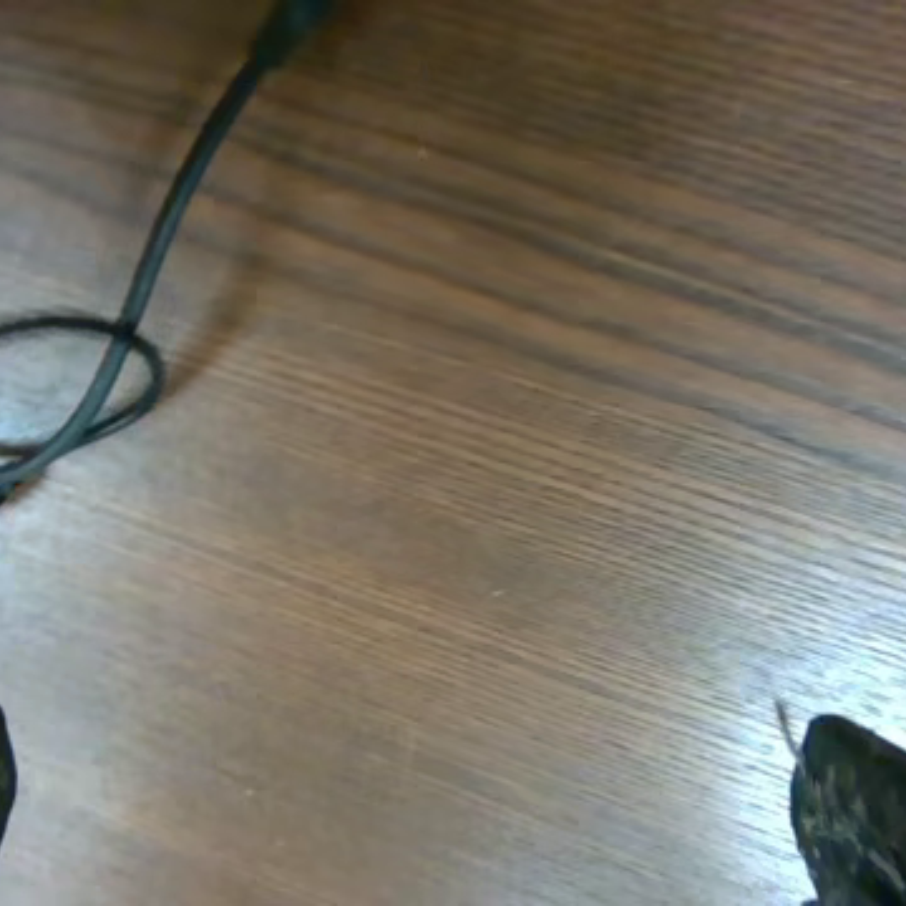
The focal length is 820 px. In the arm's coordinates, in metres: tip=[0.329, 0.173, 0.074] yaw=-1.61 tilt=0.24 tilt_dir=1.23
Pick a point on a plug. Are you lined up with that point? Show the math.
Plug: pixel (275, 51)
Where the gripper would land: (503, 483)
Error right in the picture ≈ -0.046 m
Error up in the picture ≈ 0.082 m
Picture right, in the arm's axes = (cos(yaw), sin(yaw)) = (cos(-1.61), sin(-1.61)) = (-0.039, -0.999)
Picture up, in the arm's axes = (-sin(yaw), cos(yaw)) = (0.999, -0.039)
Move = error right × picture right + error up × picture up = -0.046 × (-0.039, -0.999) + 0.082 × (0.999, -0.039) = (0.084, 0.043) m
Target = tip + move = (0.329, 0.173) + (0.084, 0.043) = (0.413, 0.216) m
Length of the move = √(0.084² + 0.043²) = 0.094 m
Lined up (within 0.02 m)? 0.094 ≥ 0.02, so no
